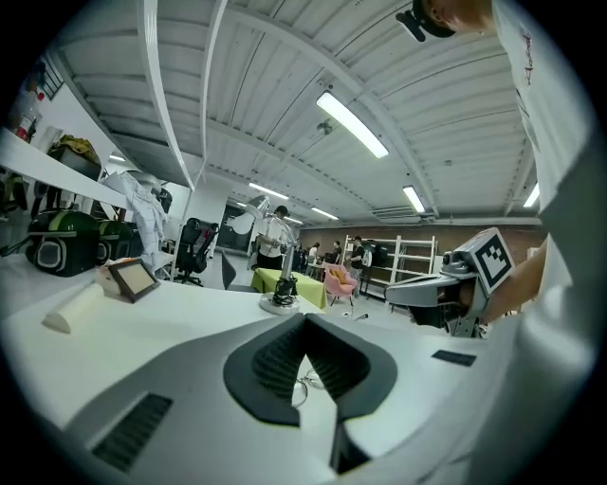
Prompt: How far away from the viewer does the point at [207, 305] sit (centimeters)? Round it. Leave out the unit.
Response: 36

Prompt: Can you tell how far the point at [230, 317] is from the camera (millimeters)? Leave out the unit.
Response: 338

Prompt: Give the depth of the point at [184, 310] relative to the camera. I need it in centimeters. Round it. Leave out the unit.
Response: 29

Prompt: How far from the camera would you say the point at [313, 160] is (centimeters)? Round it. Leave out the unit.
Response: 282

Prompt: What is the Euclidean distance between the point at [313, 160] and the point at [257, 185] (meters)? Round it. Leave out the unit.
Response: 1.70

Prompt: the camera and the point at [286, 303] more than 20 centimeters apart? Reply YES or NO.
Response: YES

